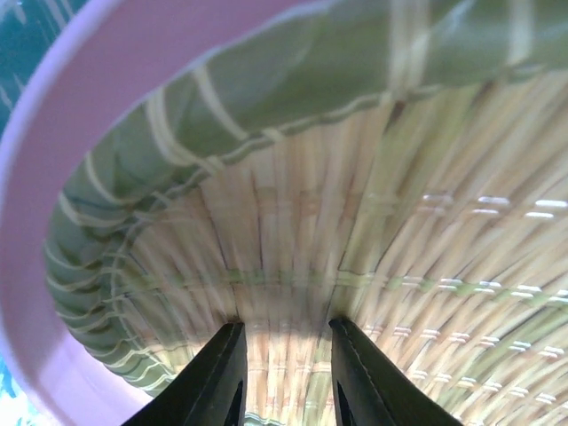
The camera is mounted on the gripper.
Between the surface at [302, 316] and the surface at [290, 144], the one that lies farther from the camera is the surface at [302, 316].
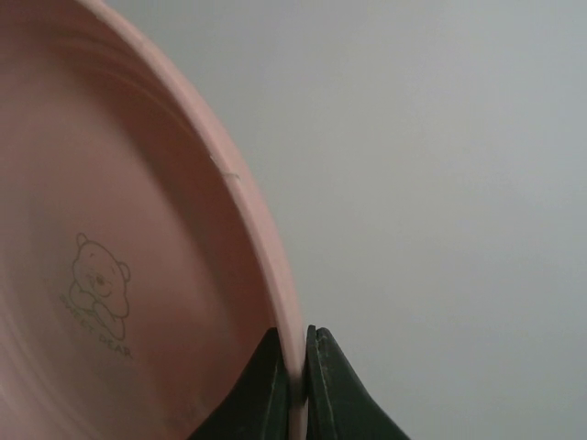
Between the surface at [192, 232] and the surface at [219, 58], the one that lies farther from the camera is the surface at [219, 58].
